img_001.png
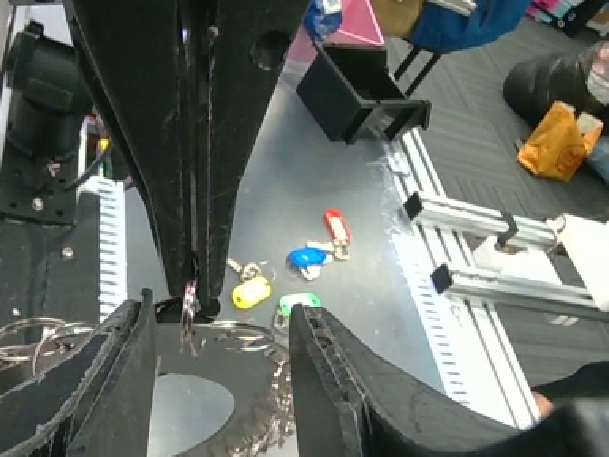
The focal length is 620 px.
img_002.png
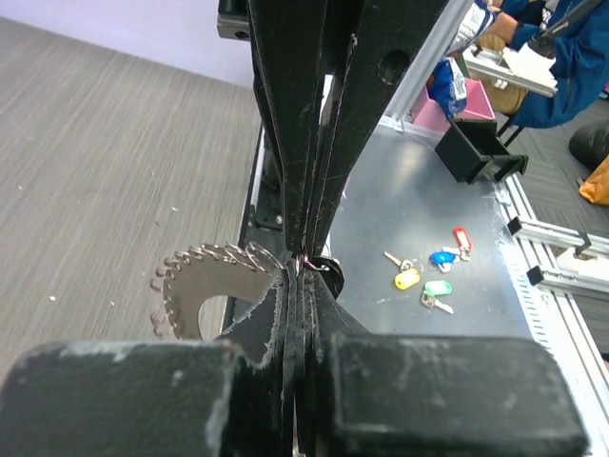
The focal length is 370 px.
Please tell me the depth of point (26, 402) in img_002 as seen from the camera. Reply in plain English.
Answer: I'd say 31 mm.
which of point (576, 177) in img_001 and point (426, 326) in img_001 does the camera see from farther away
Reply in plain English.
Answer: I think point (576, 177) in img_001.
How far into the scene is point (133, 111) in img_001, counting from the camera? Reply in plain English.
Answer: The depth is 127 mm.
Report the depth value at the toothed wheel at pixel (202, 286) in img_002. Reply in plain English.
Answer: 191 mm.
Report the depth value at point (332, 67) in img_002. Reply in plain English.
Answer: Roughly 108 mm from the viewpoint.
